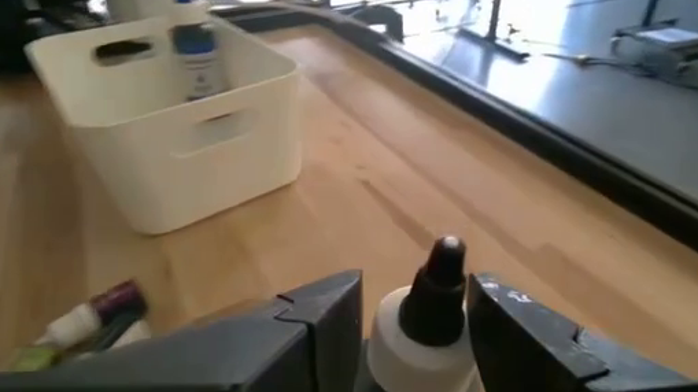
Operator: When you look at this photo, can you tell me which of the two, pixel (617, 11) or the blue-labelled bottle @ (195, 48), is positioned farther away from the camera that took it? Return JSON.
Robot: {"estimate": "pixel (617, 11)"}
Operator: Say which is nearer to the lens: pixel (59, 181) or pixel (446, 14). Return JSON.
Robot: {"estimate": "pixel (59, 181)"}
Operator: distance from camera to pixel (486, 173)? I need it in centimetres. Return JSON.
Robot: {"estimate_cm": 33.6}
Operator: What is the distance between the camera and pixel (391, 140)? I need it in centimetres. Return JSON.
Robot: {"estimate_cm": 38.3}
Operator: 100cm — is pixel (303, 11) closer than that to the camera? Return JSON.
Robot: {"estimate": true}
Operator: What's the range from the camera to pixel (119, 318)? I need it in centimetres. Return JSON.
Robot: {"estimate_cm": 21.9}
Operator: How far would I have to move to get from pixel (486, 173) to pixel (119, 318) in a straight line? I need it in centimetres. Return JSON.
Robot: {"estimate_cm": 25.7}
